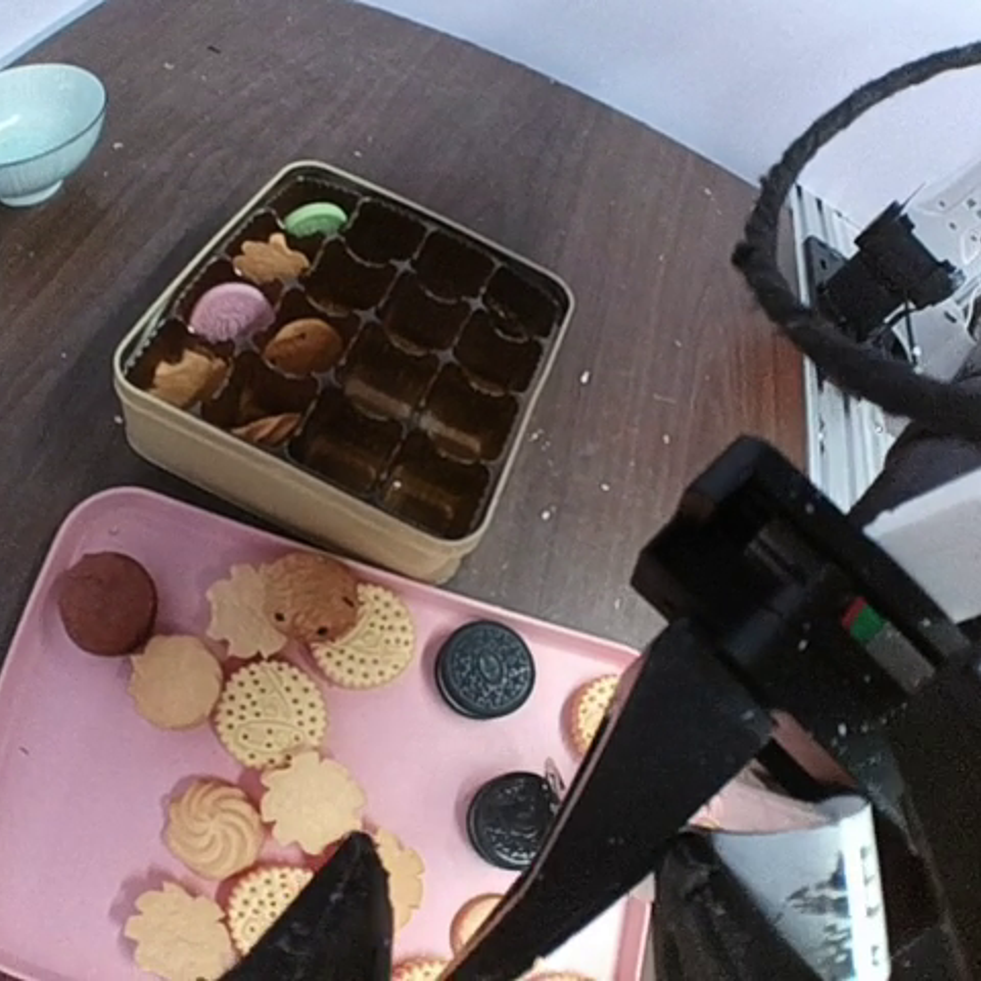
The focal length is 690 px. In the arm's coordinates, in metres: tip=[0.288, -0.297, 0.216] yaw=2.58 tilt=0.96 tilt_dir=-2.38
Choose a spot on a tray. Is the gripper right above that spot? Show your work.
Tray: pixel (56, 838)
Spot straight below the gripper: (525, 868)
Error right in the image ≈ -0.132 m
Error up in the image ≈ -0.014 m, ignoring height (the point only appears above the landing spot because of the viewpoint)
Image right, in the arm's axes = (cos(yaw), sin(yaw)) = (cos(2.58), sin(2.58)) = (-0.846, 0.533)
Image up, in the arm's axes = (-sin(yaw), cos(yaw)) = (-0.533, -0.846)
Move = error right * image right + error up * image up = -0.132 * (-0.846, 0.533) + (-0.014) * (-0.533, -0.846) = (0.119, -0.059) m
Target = tip + move = (0.288, -0.297) + (0.119, -0.059) = (0.407, -0.356) m
Length of the move = sqrt(0.119^2 + (-0.059)^2) = 0.133 m
Lined up (within 0.02 m)? 0.133 >= 0.02, so no
